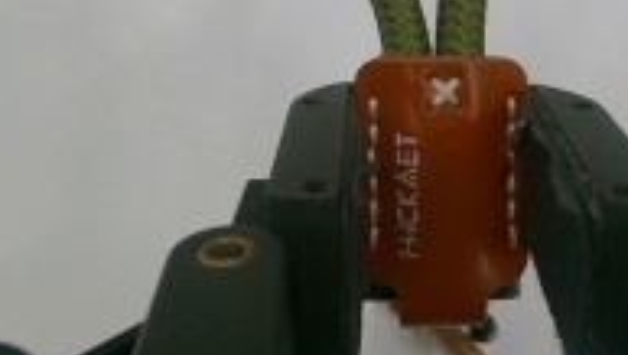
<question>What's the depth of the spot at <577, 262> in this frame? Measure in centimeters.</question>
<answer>Approx. 7.9 centimeters.</answer>
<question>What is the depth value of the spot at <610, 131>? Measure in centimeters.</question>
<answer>Approx. 8.8 centimeters.</answer>
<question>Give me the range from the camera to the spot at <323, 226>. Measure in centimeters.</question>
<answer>Approx. 7.8 centimeters.</answer>
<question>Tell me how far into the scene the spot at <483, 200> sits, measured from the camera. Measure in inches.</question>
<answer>Approx. 3.7 inches.</answer>
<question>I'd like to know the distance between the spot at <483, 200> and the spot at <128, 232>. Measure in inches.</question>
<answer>Approx. 4.9 inches.</answer>
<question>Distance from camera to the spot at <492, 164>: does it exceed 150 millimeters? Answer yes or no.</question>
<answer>No.</answer>
